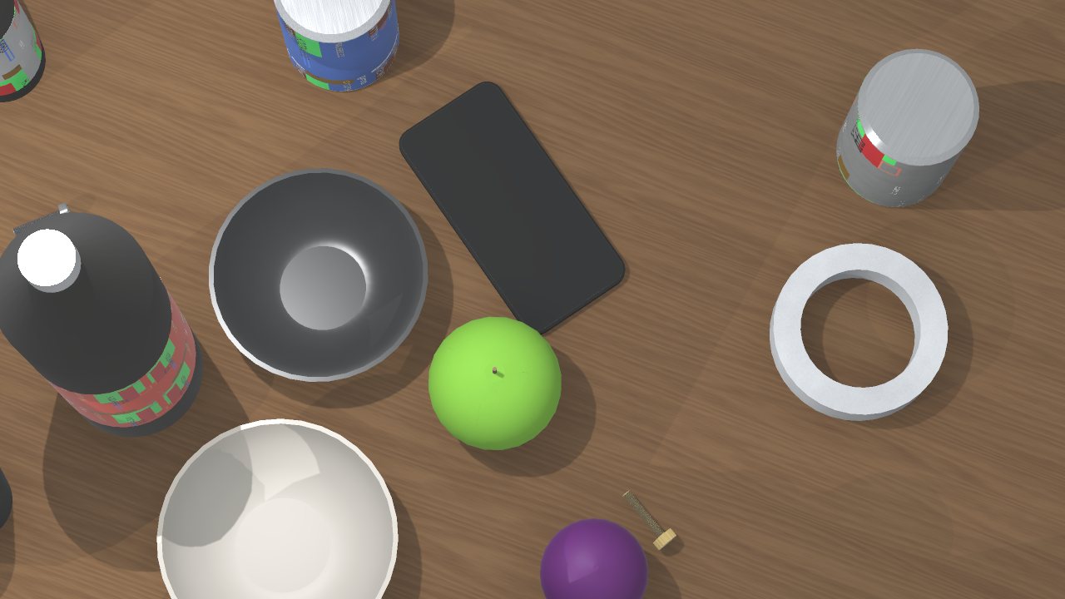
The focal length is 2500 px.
### Figure out the depth difference between point column 1007, row 84 and the closer bottle @ column 99, row 324
[meters]
0.30m

### does point column 95, row 420 exceed 3m in distance from the camera
Nope

### How far do you reckon the bolt @ column 652, row 524 is from the bottle @ column 99, row 324 (meters)?
0.40m

### what is distance of the ball @ column 594, row 562 to the camera
[meters]
1.50m

### What's the camera depth reading for the bolt @ column 652, row 524 (meters)?
1.57m

